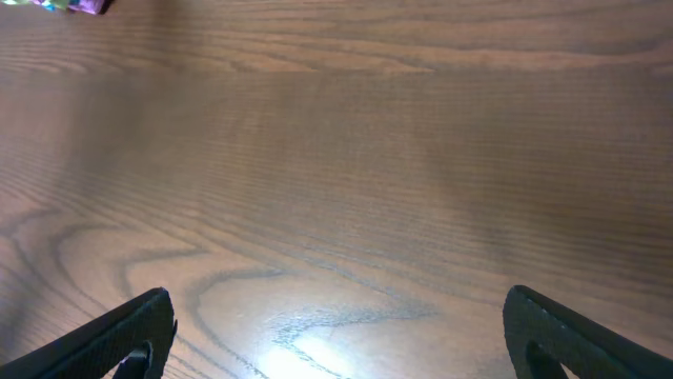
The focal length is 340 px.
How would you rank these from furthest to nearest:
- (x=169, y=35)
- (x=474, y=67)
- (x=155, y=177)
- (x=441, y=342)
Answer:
(x=169, y=35) → (x=155, y=177) → (x=474, y=67) → (x=441, y=342)

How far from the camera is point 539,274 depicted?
0.207 meters

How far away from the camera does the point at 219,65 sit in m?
0.358

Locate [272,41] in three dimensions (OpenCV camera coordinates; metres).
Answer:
(-0.061, -0.146, 0.341)

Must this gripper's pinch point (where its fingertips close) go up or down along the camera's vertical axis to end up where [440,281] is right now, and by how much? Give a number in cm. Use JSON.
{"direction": "down", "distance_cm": 2.7}

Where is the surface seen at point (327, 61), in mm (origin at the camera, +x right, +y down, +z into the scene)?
(-5, -115, 309)

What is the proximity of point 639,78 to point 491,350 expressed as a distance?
0.646 ft

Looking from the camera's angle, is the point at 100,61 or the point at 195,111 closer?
the point at 195,111

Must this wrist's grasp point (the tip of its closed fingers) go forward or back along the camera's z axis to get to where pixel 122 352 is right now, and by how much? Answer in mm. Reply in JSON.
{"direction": "back", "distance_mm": 21}

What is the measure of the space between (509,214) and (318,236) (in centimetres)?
13.6

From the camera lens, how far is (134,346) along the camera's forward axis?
0.255 feet

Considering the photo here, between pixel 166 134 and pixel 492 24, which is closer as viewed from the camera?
pixel 492 24

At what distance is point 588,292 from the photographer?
19.6 centimetres

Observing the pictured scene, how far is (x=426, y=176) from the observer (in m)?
0.249

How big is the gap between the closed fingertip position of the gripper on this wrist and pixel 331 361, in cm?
16.5

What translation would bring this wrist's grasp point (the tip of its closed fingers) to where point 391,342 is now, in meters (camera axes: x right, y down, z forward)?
(0.039, 0.068, 0.130)

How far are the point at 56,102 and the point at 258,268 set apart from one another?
15.57 inches

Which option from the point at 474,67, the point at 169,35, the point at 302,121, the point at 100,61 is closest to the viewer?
the point at 474,67

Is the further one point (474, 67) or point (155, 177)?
point (155, 177)

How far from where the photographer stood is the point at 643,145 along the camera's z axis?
0.206m

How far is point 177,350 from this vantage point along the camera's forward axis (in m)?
0.281

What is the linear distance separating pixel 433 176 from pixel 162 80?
0.320 meters

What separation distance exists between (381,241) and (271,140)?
13.5 centimetres

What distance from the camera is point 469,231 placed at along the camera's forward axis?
0.749 feet

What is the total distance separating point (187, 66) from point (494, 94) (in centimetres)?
31.3

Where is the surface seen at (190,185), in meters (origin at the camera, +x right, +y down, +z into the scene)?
(-0.136, -0.002, 0.326)

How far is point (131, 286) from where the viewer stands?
317 mm
